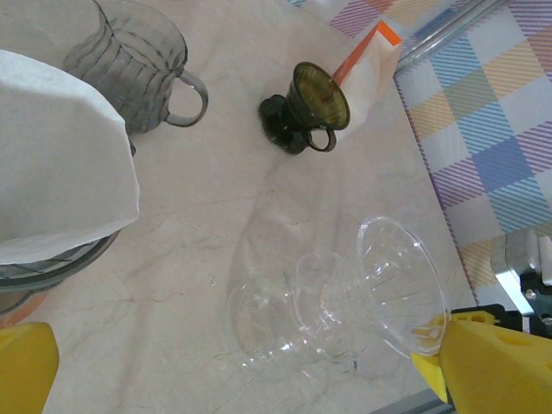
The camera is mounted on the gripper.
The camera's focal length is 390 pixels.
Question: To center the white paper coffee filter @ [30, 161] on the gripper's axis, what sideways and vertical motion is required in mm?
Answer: Left: 107 millimetres; up: 5 millimetres.

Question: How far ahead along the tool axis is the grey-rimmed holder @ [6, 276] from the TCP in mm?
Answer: About 50 millimetres.

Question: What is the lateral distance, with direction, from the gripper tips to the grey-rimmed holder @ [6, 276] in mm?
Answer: Left: 92 millimetres.

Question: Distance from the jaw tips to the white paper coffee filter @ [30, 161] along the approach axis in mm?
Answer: About 110 millimetres.

